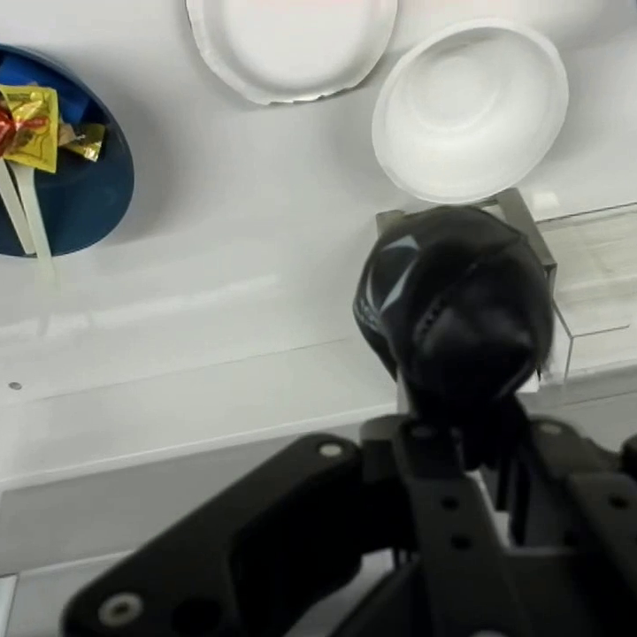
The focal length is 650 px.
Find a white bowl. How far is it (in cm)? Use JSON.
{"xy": [469, 107], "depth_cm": 54.8}
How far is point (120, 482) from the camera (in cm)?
68.7
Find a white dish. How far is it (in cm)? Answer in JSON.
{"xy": [297, 41], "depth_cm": 46.9}
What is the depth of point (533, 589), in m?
0.087
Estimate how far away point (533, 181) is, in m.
0.616
